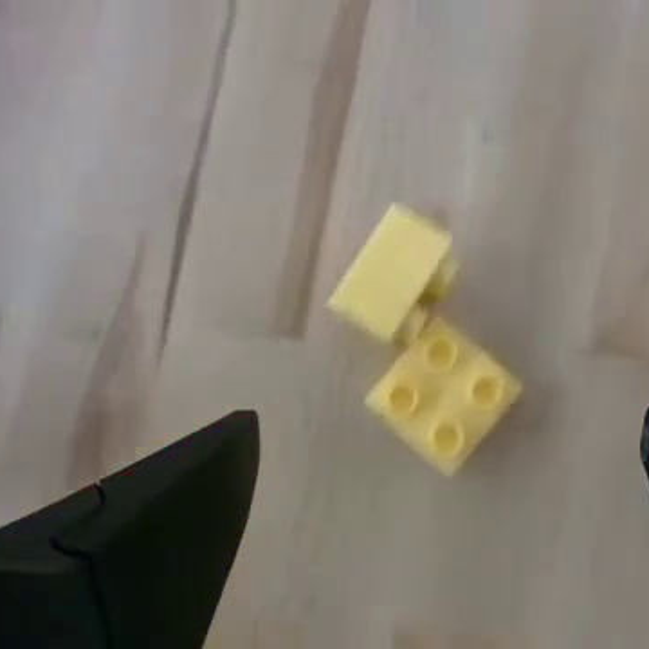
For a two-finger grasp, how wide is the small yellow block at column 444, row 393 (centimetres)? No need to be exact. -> Roughly 3 centimetres
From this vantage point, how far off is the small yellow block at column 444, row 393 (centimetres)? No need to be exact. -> Roughly 16 centimetres
